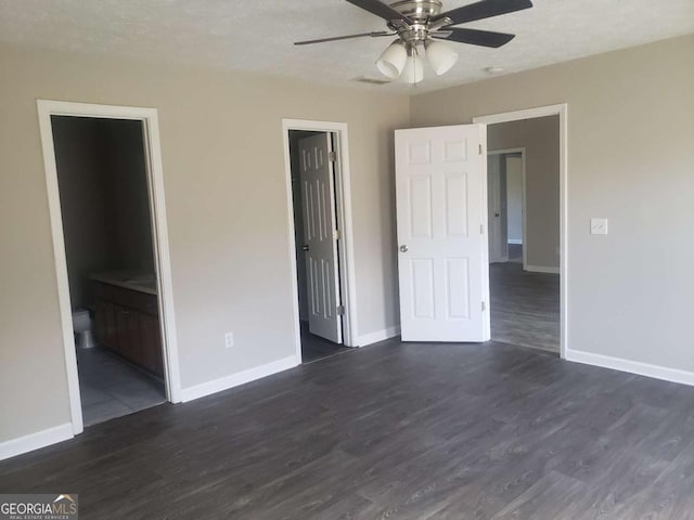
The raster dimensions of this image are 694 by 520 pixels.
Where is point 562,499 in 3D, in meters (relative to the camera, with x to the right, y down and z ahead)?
(1.00, 1.11, 2.45)

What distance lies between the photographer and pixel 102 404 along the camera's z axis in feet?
12.7

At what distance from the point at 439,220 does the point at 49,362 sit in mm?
3276

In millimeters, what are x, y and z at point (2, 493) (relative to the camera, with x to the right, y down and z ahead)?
(-1777, 1206, 2738)

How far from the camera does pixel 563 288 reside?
14.3 ft

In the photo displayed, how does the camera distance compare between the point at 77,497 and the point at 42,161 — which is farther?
the point at 42,161

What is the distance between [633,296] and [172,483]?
3384mm

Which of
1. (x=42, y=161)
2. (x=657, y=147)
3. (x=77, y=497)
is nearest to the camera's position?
(x=77, y=497)

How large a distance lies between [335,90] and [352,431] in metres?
2.90

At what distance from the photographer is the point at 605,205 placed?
4016 millimetres

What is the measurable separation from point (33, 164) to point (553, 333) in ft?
15.0

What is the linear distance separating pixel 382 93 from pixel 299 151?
3.21 feet

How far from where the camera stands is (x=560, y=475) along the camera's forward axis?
266cm

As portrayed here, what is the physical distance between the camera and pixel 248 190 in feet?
13.5

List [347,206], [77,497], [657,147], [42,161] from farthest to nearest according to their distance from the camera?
[347,206], [657,147], [42,161], [77,497]

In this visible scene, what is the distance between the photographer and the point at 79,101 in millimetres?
3281

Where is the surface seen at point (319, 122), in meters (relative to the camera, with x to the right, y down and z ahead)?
(-0.24, -1.17, 4.54)

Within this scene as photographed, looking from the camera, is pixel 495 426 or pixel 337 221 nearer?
pixel 495 426

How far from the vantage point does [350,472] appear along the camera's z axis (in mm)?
2773

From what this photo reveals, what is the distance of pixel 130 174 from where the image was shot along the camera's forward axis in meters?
5.36

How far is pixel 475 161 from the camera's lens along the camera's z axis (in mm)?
4688

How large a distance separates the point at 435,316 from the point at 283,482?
104 inches

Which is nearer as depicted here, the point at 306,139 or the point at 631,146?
the point at 631,146
